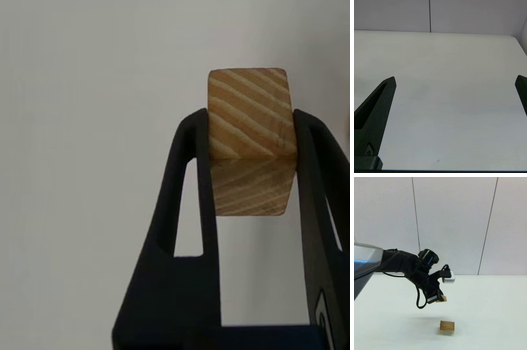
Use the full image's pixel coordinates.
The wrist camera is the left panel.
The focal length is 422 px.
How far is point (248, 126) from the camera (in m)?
0.119
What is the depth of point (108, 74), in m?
0.259
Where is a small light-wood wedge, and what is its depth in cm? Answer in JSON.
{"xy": [248, 136], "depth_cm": 11.7}
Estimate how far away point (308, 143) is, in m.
0.109
